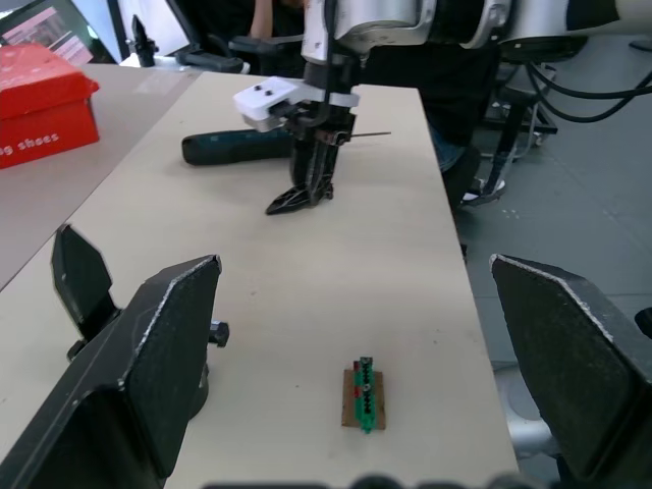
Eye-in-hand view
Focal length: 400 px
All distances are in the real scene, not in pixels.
(1) Distance from the point at (607, 382) to the point at (426, 392)? No need to be exact.
Solution: Roughly 228 millimetres.
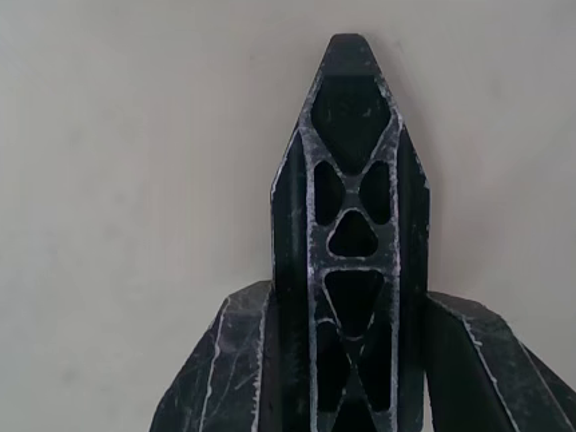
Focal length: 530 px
(2) Distance from the point at (130, 54) to the point at (108, 345)? No need to be exact.
Solution: Roughly 58 millimetres.
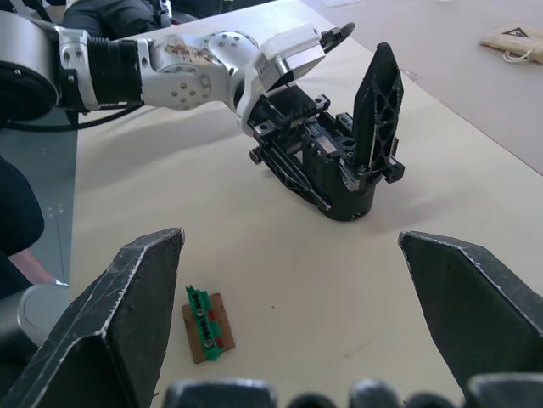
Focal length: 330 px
(3) Distance from the point at (469, 341) to the point at (13, 319)? No need to be exact.
Solution: Roughly 457 millimetres.
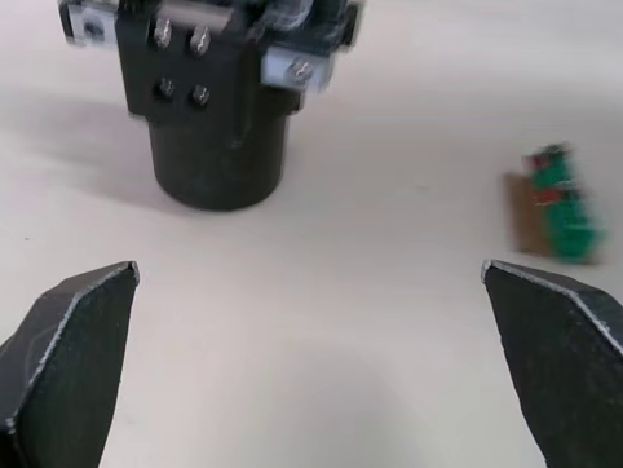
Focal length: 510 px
(4) Distance from the point at (43, 347) to the point at (82, 429)? No need to be exact.
Solution: Roughly 15 millimetres.
